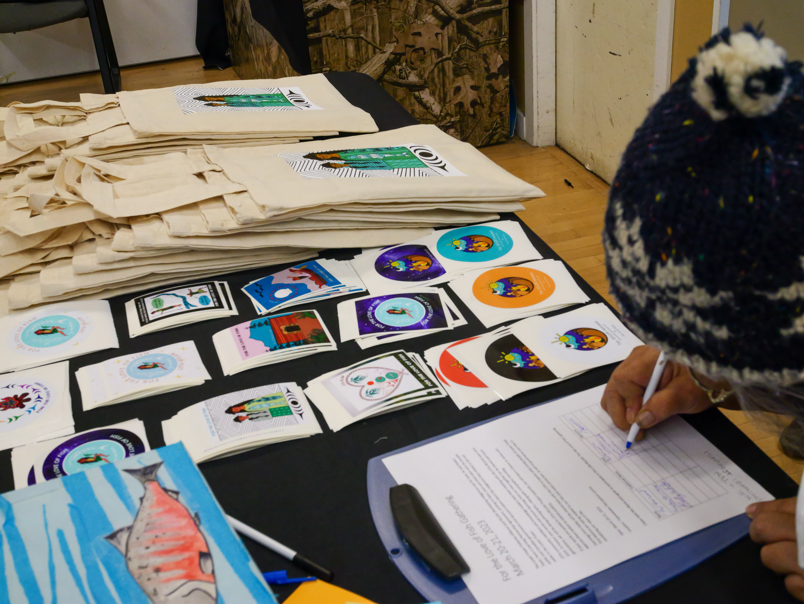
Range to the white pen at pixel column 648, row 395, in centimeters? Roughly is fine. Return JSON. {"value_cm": 118}
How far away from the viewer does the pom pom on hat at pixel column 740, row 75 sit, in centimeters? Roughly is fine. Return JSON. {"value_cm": 86}
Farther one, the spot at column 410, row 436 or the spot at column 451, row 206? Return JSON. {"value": "spot at column 451, row 206"}
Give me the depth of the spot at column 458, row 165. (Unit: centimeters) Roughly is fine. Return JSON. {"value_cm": 164}
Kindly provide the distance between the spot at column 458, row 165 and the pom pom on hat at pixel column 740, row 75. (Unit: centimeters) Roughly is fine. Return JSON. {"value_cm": 80}
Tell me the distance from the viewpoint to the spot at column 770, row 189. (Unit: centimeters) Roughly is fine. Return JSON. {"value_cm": 89}
